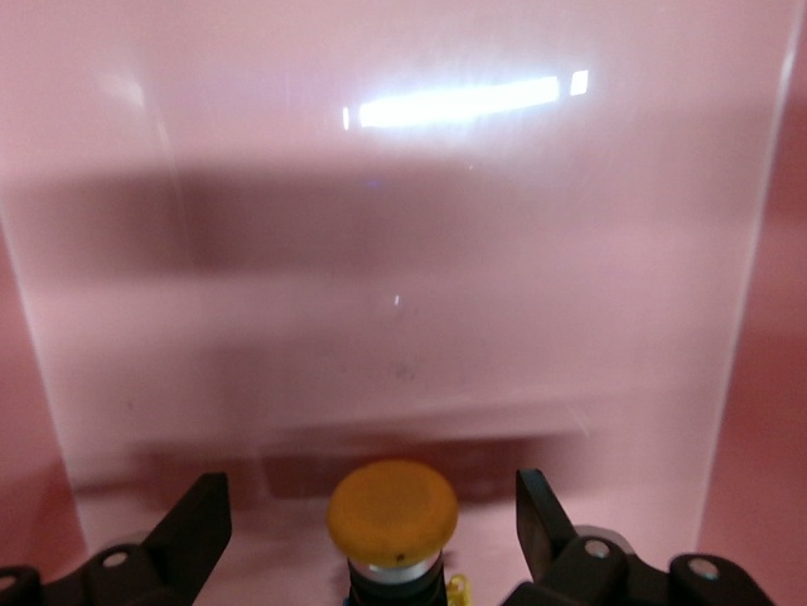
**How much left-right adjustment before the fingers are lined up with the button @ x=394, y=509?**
right by 0.7 cm

